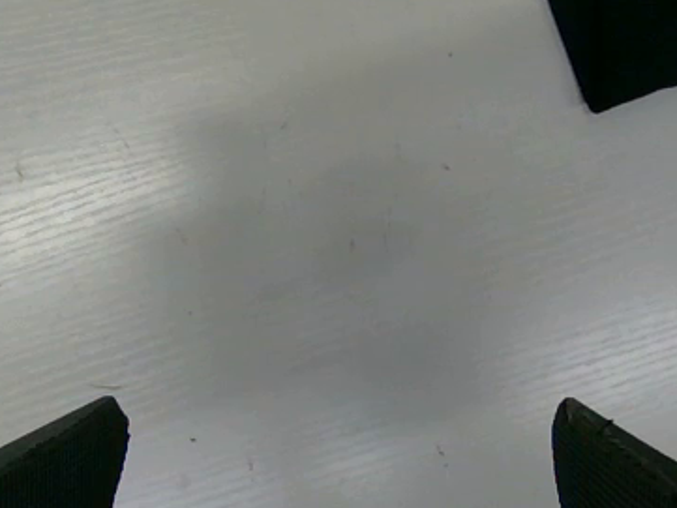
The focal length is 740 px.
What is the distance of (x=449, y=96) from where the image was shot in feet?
1.01

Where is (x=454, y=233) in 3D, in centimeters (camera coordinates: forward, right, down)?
(31.3, 4.9, -0.8)

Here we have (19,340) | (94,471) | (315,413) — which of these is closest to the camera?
(94,471)

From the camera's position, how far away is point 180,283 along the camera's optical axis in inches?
11.69

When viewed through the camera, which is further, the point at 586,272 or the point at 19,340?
the point at 586,272

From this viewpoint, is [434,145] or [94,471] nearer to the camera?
[94,471]

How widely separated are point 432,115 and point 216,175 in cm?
9.0

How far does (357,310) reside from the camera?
1.016 feet

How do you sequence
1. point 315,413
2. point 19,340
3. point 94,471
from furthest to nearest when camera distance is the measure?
1. point 315,413
2. point 19,340
3. point 94,471

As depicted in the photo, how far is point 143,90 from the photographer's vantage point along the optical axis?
288 mm

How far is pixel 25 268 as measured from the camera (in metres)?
0.29

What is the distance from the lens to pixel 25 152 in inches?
11.14

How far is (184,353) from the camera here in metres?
0.30

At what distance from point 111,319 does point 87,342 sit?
13 millimetres

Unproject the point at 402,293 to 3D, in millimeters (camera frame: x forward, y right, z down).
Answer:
(312, 27, 17)

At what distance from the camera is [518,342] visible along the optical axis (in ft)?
1.06

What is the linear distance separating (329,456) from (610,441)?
0.705 ft

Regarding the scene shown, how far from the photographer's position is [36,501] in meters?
0.11

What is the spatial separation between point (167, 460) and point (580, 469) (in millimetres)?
219

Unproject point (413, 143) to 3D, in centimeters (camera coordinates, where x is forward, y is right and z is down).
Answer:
(30.6, 3.1, -4.5)

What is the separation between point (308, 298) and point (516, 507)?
0.461 ft

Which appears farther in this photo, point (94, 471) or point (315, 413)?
point (315, 413)

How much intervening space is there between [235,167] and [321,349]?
8.2 centimetres
